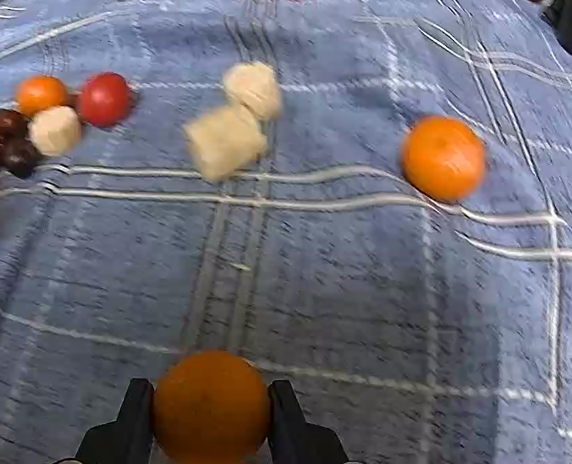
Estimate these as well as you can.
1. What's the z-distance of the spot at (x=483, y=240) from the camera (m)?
Maybe 0.165 meters.
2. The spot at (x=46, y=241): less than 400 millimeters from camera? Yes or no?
yes
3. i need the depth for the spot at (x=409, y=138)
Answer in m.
That's 0.171 meters.
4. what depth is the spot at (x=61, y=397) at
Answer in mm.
The depth is 132 millimeters.
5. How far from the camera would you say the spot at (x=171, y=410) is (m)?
The spot at (x=171, y=410) sits about 0.095 meters away.
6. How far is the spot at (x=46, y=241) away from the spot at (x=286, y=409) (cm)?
Close to 14.2 centimeters.
